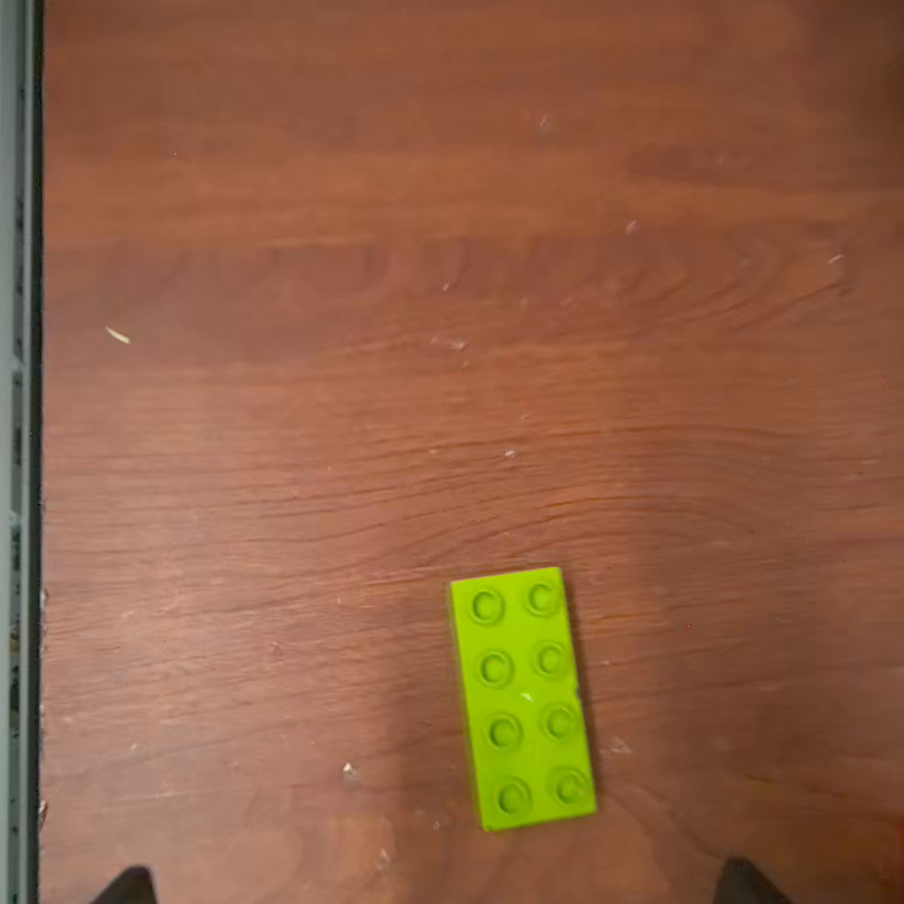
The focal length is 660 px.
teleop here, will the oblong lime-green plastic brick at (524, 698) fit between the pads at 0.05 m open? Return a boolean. True
